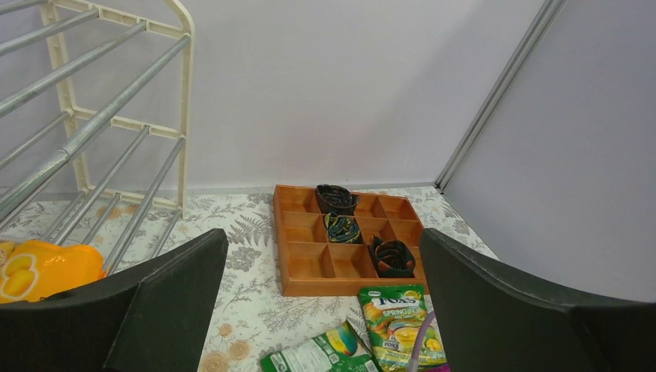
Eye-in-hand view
<question>From the fingertips, how far forward (along the gripper axis) is the orange bag at (46, 269) (cm)? Round it. Reply in plain English.</question>
<answer>The axial distance from the jaws to the orange bag at (46, 269) is 4 centimeters.</answer>
<question>Do I correct left or right to get aligned with the orange bag at (46, 269)? Reply in plain English.</question>
<answer>Relative to the gripper, the orange bag at (46, 269) is on the left.</answer>
